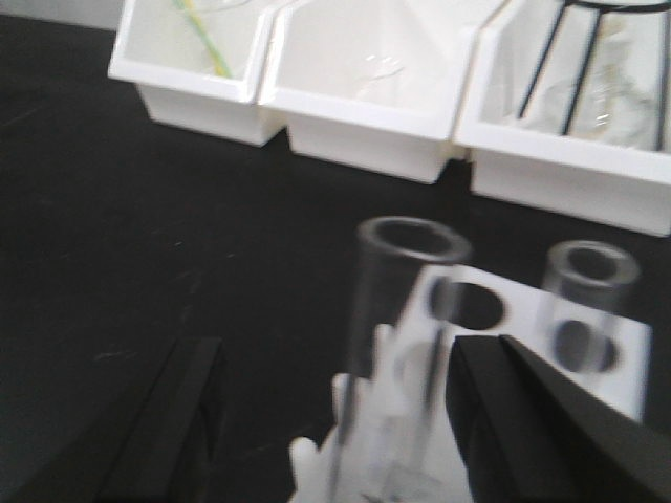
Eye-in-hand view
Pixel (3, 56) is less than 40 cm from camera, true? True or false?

False

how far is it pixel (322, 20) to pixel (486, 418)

42.3 cm

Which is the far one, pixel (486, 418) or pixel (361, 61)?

Pixel (361, 61)

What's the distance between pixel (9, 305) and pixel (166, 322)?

10.2 cm

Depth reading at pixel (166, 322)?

30.5 cm

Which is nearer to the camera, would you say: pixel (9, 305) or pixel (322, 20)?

Pixel (9, 305)

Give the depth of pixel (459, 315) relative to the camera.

27.0 cm

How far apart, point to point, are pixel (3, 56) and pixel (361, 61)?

50.1 cm

